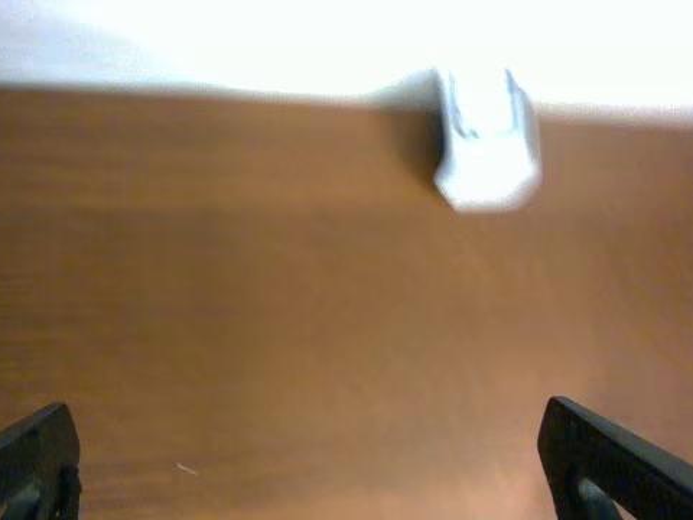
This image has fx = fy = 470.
- farther from camera: point (12, 119) than point (178, 419)?
a: No
b: Yes
- b
- Distance of point (644, 236) from the lens?
a: 0.602 meters
b: 1.160 meters
c: 4.310 meters
d: 2.236 meters
- a
- Could you estimate how far point (469, 109) is from the camera?
a: 0.301 meters
b: 1.423 meters
c: 0.848 meters
d: 0.505 meters
- d
- i need the depth for point (656, 454)
a: 0.022 meters
b: 0.139 meters
c: 0.040 meters
d: 0.075 meters
- d
- Point (198, 223) is how far from the camera?
a: 0.474 meters
b: 0.848 meters
- a
